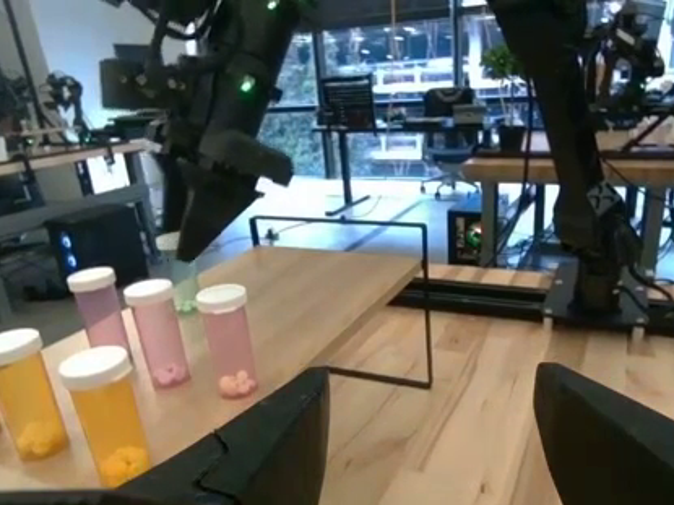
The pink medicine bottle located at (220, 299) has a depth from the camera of 281mm.
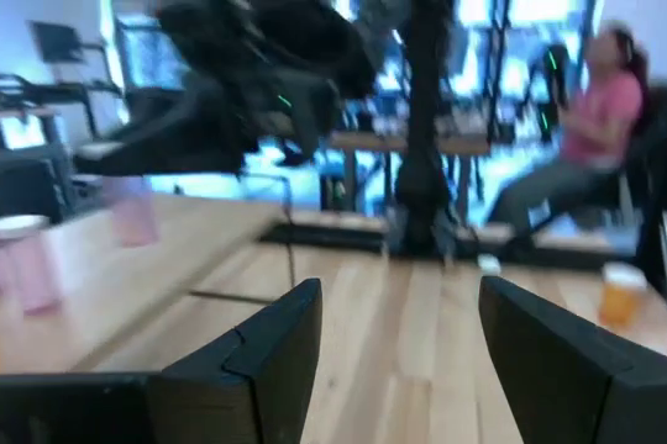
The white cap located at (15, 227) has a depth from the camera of 246mm.
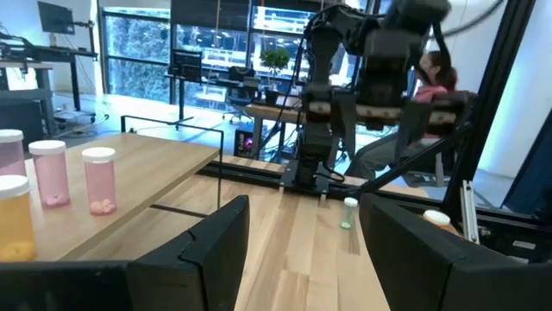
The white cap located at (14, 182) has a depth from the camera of 189mm.
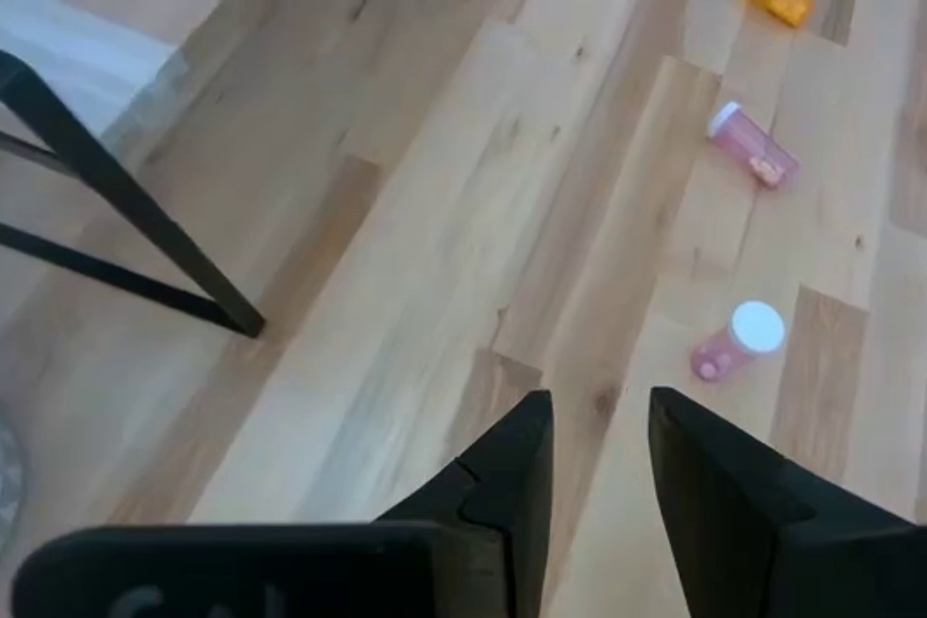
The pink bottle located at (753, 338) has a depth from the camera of 267mm.
